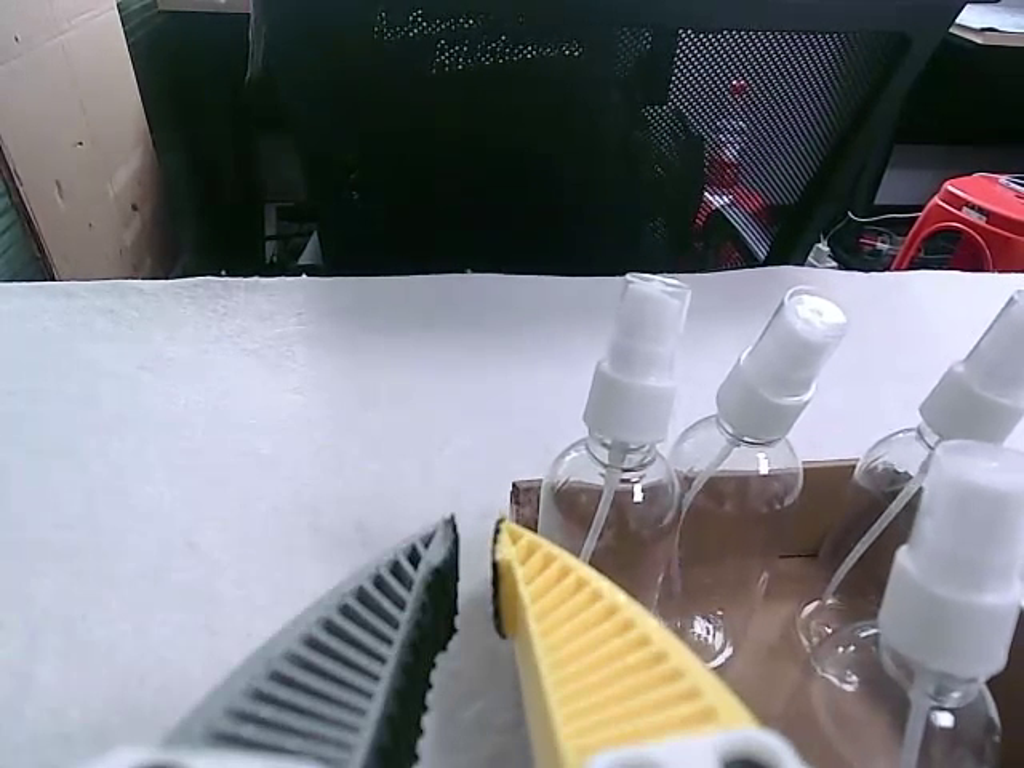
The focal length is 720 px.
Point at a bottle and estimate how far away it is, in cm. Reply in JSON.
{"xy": [738, 464], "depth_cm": 21.7}
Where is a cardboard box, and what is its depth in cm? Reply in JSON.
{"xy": [76, 144], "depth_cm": 104.9}
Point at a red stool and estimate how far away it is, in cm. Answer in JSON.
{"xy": [980, 207], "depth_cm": 152.0}
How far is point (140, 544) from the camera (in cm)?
31.3
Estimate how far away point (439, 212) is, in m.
0.599
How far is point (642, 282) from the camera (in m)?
0.184
